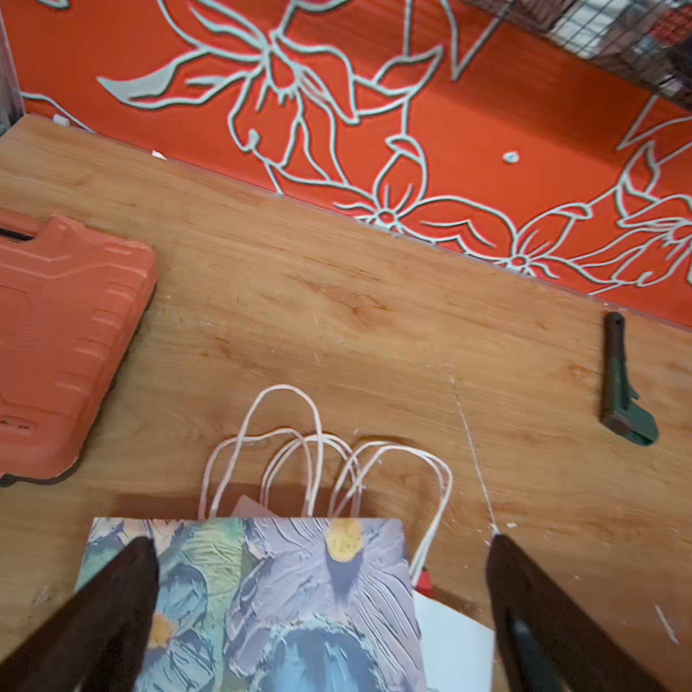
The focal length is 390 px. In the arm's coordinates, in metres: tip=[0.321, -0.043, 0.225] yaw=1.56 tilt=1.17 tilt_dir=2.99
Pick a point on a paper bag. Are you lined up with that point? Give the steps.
Paper bag: at (256, 599)
Spot straight below the gripper: (226, 623)
Error right in the image ≈ 0.017 m
Error up in the image ≈ 0.012 m
Image right, in the arm's axes = (cos(yaw), sin(yaw)) = (cos(1.56), sin(1.56)) = (0.011, 1.000)
Image up, in the arm's axes = (-sin(yaw), cos(yaw)) = (-1.000, 0.011)
Move = error right * image right + error up * image up = 0.017 * (0.011, 1.000) + 0.012 * (-1.000, 0.011) = (-0.012, 0.017) m
Target = tip + move = (0.321, -0.043) + (-0.012, 0.017) = (0.309, -0.026) m
Length of the move = sqrt((-0.012)^2 + 0.017^2) = 0.021 m
Lined up (within 0.02 m)? 0.021 >= 0.02, so no
